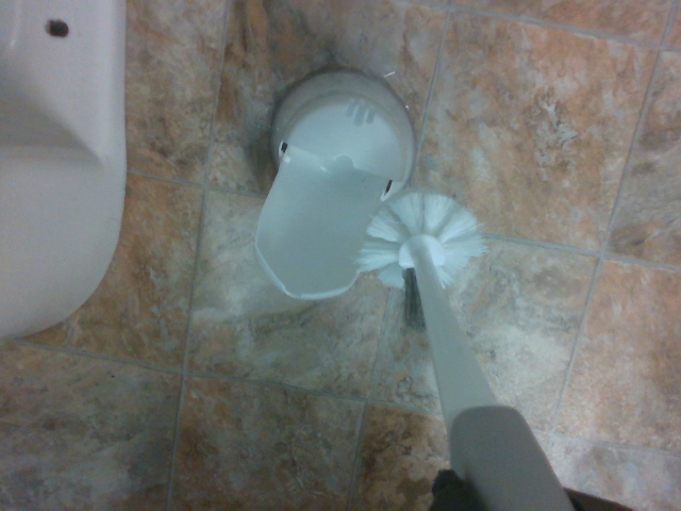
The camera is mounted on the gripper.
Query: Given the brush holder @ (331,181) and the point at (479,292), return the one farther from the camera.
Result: the point at (479,292)
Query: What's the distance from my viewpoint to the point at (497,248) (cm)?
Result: 64.1 cm
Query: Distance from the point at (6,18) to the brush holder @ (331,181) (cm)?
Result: 32.3 cm
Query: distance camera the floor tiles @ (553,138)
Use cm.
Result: 61.3 cm
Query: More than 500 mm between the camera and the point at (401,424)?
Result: yes
